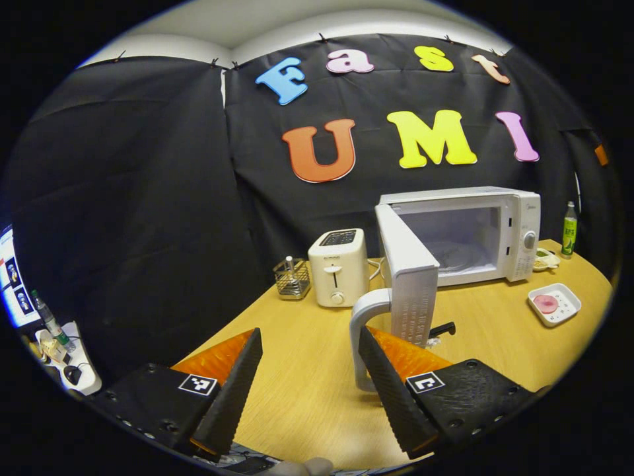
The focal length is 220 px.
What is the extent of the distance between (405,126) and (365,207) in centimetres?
42.1

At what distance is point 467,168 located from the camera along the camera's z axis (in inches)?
25.37

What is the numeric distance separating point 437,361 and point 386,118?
35.15 inches

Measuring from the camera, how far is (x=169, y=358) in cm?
56.5

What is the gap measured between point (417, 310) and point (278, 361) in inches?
12.20

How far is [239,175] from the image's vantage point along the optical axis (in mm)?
851

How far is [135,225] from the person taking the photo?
1.764 ft

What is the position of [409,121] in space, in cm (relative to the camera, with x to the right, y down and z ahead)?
(36.9, -52.9, 66.9)

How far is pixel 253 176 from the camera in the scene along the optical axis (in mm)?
846

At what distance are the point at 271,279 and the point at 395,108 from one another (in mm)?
1028

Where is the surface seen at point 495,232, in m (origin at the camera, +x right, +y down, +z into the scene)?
(0.419, -0.017, 0.364)

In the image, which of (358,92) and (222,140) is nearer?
(358,92)

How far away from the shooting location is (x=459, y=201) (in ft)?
1.160

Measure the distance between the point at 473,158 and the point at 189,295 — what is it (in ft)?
4.226

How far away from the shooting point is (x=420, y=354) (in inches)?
3.71

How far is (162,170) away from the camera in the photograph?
597mm

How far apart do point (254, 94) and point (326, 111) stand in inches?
15.31

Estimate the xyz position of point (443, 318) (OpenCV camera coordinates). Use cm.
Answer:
(25.0, 17.8, 33.4)

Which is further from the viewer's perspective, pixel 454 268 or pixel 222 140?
pixel 222 140

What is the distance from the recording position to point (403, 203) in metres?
0.399

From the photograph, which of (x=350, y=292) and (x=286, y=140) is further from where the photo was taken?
(x=286, y=140)
